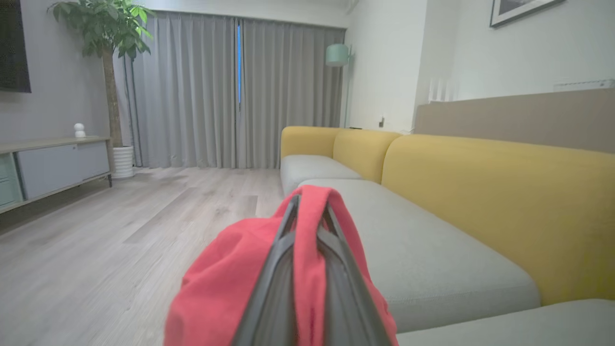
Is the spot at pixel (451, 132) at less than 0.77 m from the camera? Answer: Nope
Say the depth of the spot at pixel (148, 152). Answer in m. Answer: 3.20 m
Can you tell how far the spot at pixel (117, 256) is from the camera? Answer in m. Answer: 1.18 m
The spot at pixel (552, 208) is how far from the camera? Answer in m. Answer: 0.62 m
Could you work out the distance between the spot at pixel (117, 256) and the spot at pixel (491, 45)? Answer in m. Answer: 2.47 m
